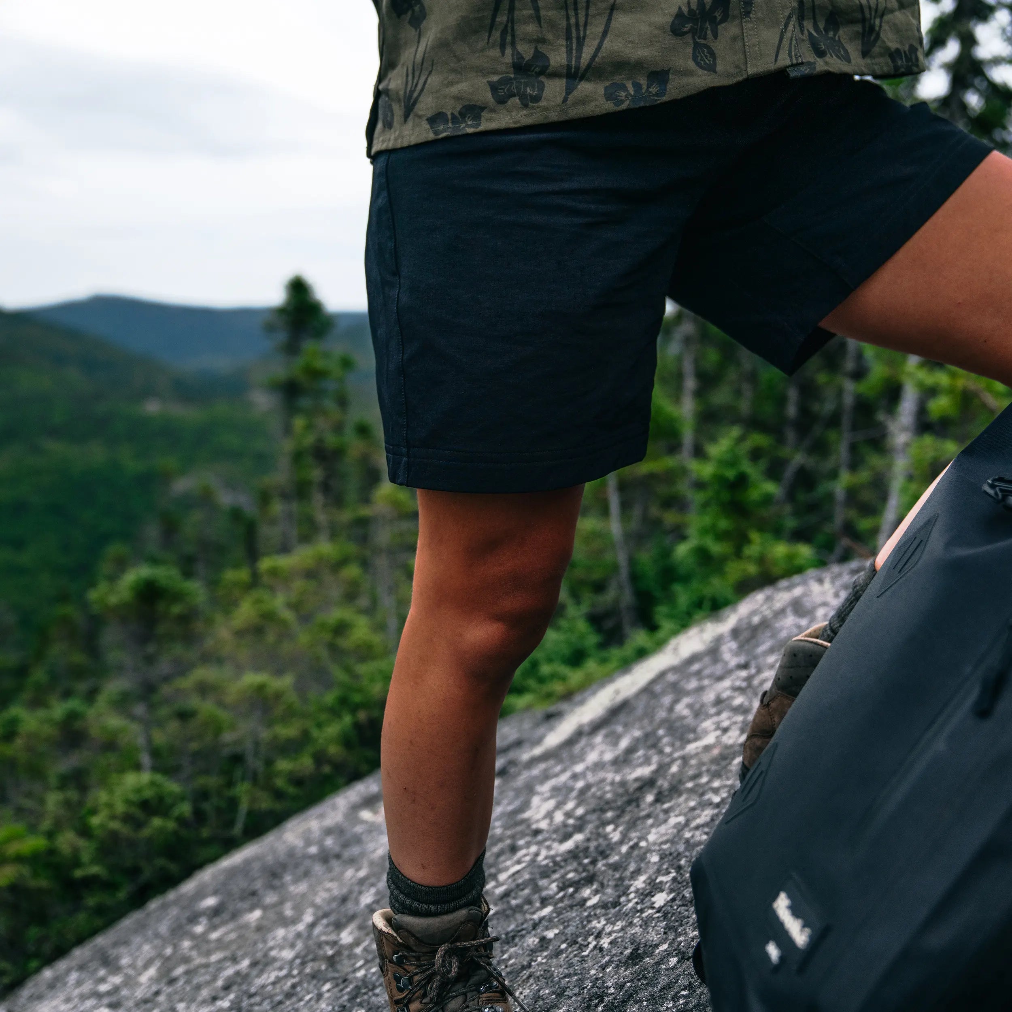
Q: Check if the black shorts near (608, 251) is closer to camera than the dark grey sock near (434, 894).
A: Yes
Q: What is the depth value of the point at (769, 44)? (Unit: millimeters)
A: Close to 1127 mm.
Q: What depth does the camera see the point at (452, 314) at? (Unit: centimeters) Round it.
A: About 114 cm.
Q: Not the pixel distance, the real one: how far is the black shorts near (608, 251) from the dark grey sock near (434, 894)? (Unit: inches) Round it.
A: Around 27 in, point to point.
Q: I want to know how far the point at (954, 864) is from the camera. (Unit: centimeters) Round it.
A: Close to 95 cm.
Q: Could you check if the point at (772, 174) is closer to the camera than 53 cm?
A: No
